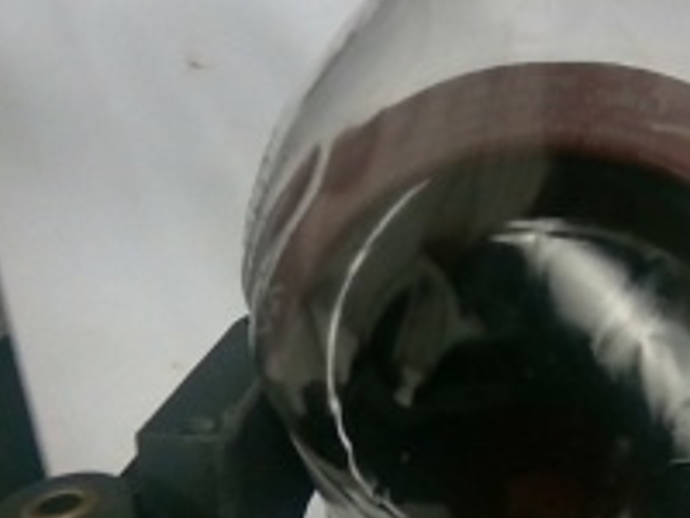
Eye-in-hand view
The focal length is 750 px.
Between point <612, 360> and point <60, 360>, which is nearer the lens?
point <612, 360>
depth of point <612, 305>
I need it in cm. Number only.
5.8
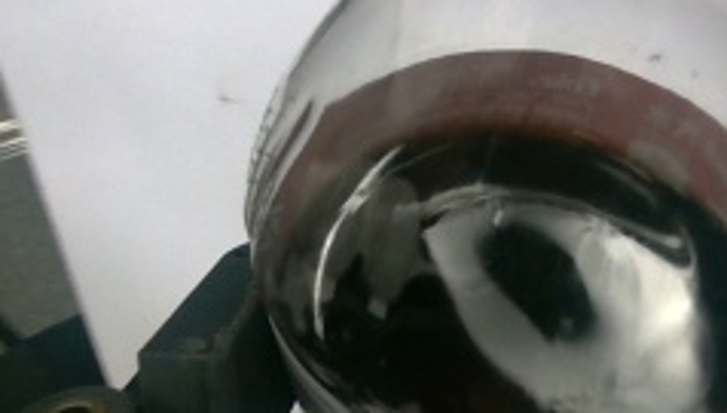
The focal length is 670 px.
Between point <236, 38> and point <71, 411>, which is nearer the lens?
point <71, 411>
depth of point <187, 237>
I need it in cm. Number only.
26.1
